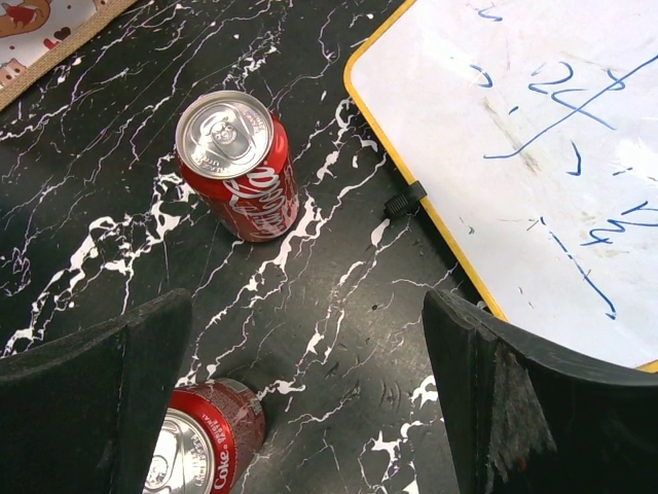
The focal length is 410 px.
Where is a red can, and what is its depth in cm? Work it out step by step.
Location: (231, 143)
Opposite edges: (184, 177), (288, 157)
Size in the image = √((288 − 184)² + (177 − 157)²) = 106 px
Actual size ≈ 5.9 cm
Depth = focal length × actual size / size in the image = 410 × 5.9 / 106 = 22.8 cm
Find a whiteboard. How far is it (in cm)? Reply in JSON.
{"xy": [517, 107], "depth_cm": 26.7}
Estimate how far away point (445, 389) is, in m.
0.126
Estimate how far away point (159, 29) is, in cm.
37.3
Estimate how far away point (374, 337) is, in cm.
30.6
